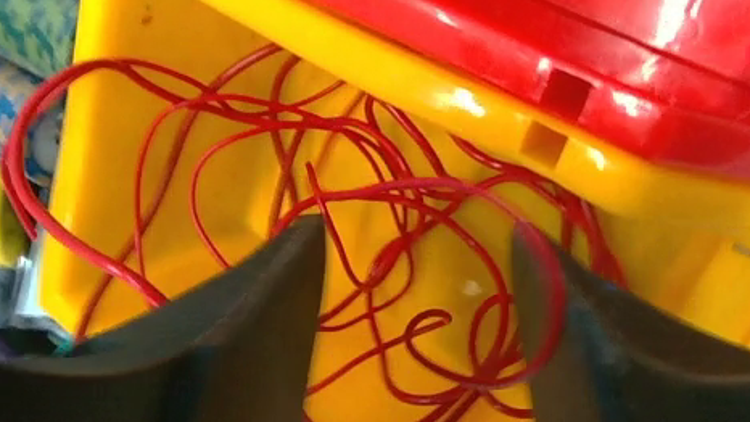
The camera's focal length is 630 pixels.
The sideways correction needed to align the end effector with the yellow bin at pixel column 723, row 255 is 6.3 cm right.
